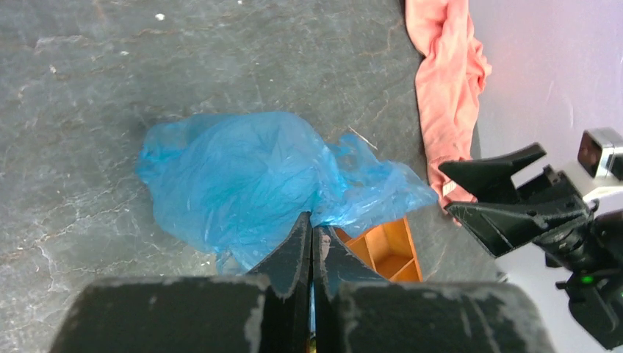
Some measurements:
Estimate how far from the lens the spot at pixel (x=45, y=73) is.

0.268 metres

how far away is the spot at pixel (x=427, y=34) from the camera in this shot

0.580 metres

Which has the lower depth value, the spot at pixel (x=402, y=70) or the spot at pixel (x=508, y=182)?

the spot at pixel (x=508, y=182)

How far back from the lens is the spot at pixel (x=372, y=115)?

0.510 metres

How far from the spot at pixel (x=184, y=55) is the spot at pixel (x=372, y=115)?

0.291 metres

